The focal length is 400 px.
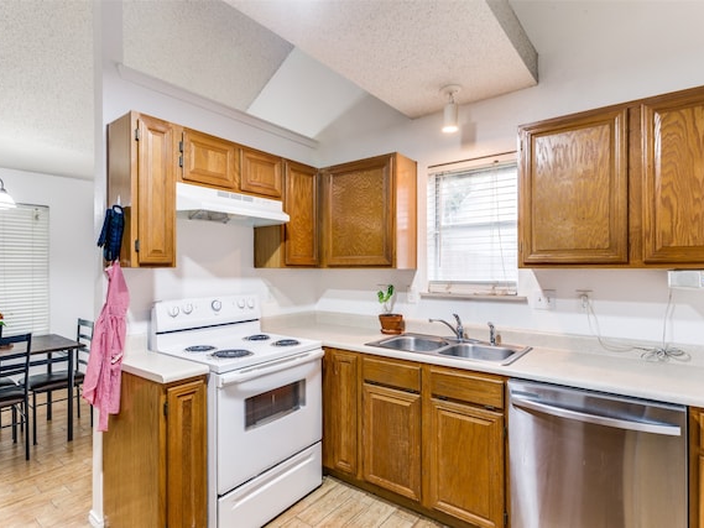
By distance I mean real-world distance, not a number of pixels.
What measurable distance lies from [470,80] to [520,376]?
1.71 metres

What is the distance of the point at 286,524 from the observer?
217 cm

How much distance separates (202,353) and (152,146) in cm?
114

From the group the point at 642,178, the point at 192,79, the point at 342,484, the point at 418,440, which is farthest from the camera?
the point at 192,79

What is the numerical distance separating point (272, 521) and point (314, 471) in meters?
0.38

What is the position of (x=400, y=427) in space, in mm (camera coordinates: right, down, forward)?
(274, 932, 2271)

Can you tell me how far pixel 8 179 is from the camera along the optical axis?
4.37 m

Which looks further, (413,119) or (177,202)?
(413,119)

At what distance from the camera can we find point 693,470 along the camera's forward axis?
1.54 meters

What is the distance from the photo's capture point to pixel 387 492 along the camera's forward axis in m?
2.38

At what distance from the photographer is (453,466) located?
208 cm

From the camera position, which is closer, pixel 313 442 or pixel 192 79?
pixel 313 442

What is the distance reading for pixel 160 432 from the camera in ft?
5.76

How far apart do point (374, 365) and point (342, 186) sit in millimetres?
1364

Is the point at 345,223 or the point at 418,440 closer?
the point at 418,440

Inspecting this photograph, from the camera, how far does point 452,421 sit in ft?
6.83

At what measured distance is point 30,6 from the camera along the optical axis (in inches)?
89.7

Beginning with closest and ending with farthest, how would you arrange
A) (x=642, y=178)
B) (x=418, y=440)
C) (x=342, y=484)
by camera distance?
1. (x=642, y=178)
2. (x=418, y=440)
3. (x=342, y=484)

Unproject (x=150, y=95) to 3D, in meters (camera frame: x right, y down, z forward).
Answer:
(-1.20, -1.00, 2.31)

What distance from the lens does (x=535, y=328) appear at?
2455 mm

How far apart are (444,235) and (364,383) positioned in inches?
47.2

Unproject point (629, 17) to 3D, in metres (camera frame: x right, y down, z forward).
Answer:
(1.49, -1.32, 2.18)

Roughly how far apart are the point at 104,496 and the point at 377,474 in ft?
5.01
